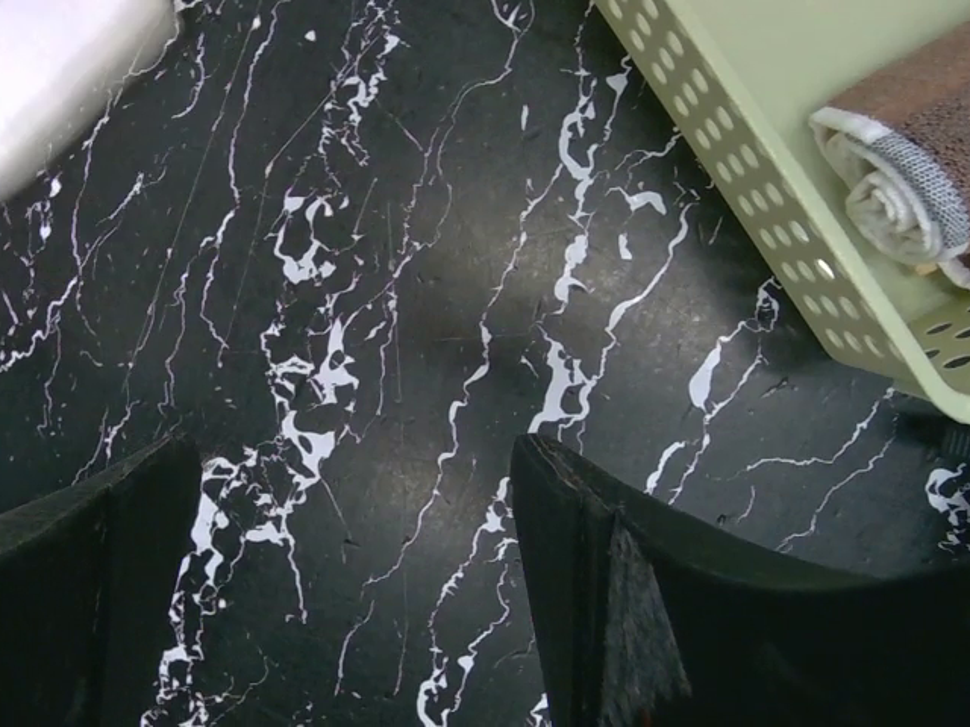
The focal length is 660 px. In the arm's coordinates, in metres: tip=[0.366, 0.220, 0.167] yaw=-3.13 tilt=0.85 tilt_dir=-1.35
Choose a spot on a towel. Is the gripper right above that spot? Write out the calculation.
Towel: pixel (922, 132)
Where the gripper would land: (442, 391)
Gap right in the picture: about 0.158 m
Gap up in the picture: about 0.088 m
Picture right, in the arm's axes = (cos(yaw), sin(yaw)) = (cos(-3.13), sin(-3.13)) = (-1.000, -0.012)
Picture up, in the arm's axes = (-sin(yaw), cos(yaw)) = (0.012, -1.000)
Move = gap right * picture right + gap up * picture up = 0.158 * (-1.000, -0.012) + 0.088 * (0.012, -1.000) = (-0.157, -0.090) m
Goal = tip + move = (0.366, 0.220) + (-0.157, -0.090) = (0.209, 0.130) m
Length of the move = sqrt((-0.157)^2 + (-0.090)^2) = 0.181 m
Lined up (within 0.02 m)? 0.181 >= 0.02, so no
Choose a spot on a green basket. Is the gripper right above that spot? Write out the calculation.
Green basket: pixel (761, 52)
Where the gripper would land: (442, 391)
Gap right in the picture: about 0.126 m
Gap up in the picture: about 0.135 m
Picture right, in the arm's axes = (cos(yaw), sin(yaw)) = (cos(-3.13), sin(-3.13)) = (-1.000, -0.012)
Picture up, in the arm's axes = (-sin(yaw), cos(yaw)) = (0.012, -1.000)
Move = gap right * picture right + gap up * picture up = 0.126 * (-1.000, -0.012) + 0.135 * (0.012, -1.000) = (-0.124, -0.137) m
Goal = tip + move = (0.366, 0.220) + (-0.124, -0.137) = (0.242, 0.083) m
Length of the move = sqrt((-0.124)^2 + (-0.137)^2) = 0.185 m
Lined up (within 0.02 m)? 0.185 >= 0.02, so no
